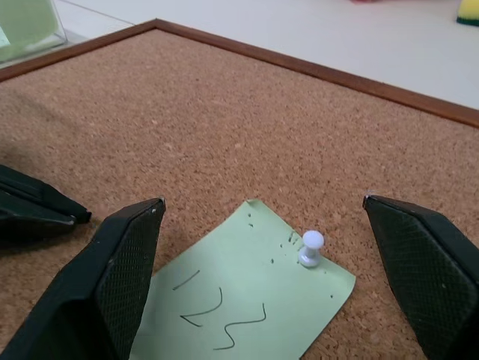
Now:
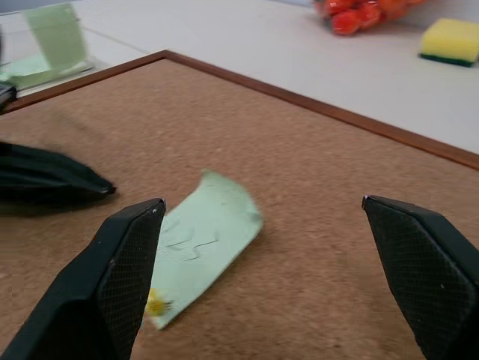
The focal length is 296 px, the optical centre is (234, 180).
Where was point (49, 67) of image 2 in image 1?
[10, 42]
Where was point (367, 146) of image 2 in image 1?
[439, 136]
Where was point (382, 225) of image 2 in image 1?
on the gripper
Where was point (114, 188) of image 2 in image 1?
[90, 213]
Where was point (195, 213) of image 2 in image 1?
[216, 248]
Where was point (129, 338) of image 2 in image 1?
on the gripper
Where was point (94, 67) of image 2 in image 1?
[68, 42]
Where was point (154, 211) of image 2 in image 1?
on the gripper
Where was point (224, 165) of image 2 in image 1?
[249, 168]
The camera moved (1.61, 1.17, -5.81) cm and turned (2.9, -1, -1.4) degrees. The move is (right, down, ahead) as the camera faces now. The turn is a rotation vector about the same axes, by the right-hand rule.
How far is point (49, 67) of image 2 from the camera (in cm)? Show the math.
Same point in image 1: (10, 42)
Lens distortion: small
Without the rotation = (10, 42) rotated by (-2.9, 1, 1.4) degrees = (26, 56)
Disparity in x = 26 - 49 = -23 px
Pixels from centre = 26 - 234 = -208 px
Depth = (focal length · move right - pixels from centre · move ahead) / disparity = (296 · 1.61 - (-208) · (-5.81)) / (-23) = (476.56 - 1208.48) / (-23) = -731.92 / (-23) = 31.8 cm
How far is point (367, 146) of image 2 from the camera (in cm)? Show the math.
Same point in image 1: (439, 136)
Lens distortion: small
Without the rotation = (439, 136) rotated by (-2.9, 1, 1.4) degrees = (446, 156)
Disparity in x = 446 - 367 = 79 px
Pixels from centre = 446 - 234 = 212 px
Depth = (focal length · move right - pixels from centre · move ahead) / disparity = (296 · 1.61 - 212 · (-5.81)) / 79 = (476.56 - (-1231.72)) / 79 = 1708.28 / 79 = 21.6 cm
